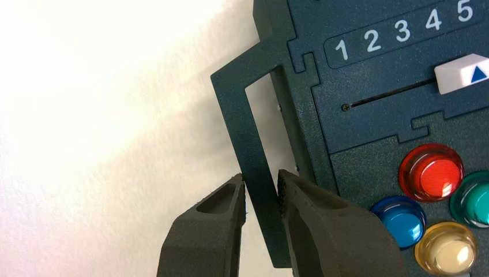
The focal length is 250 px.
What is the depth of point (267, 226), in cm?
13.7
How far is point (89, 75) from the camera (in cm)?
21.3
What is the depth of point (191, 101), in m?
0.215
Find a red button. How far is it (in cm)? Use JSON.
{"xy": [432, 167], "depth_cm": 12.3}
